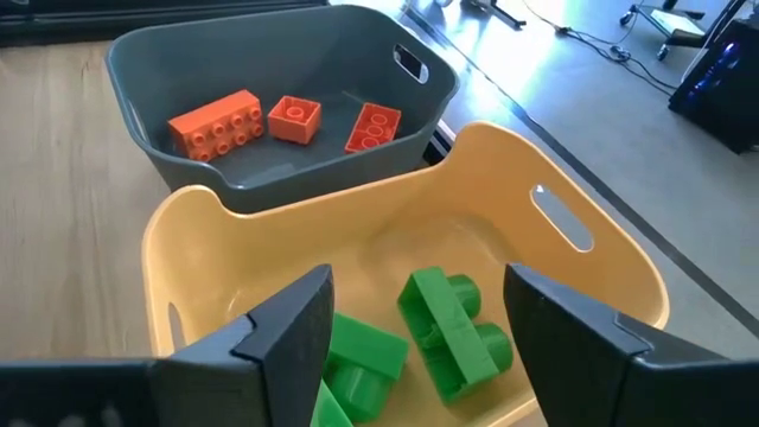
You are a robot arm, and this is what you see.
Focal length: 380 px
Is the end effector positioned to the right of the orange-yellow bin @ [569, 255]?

Nope

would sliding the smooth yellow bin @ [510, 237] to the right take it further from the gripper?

Yep

